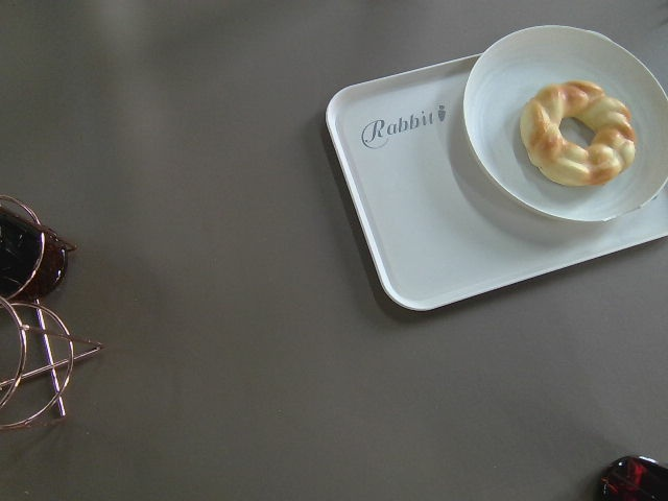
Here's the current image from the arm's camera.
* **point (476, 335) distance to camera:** 16.1 inches
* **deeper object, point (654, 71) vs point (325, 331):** point (654, 71)
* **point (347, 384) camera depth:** 15.5 inches
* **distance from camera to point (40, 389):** 15.0 inches
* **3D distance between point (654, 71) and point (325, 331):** 16.8 inches
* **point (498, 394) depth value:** 15.6 inches
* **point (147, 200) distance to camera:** 16.8 inches
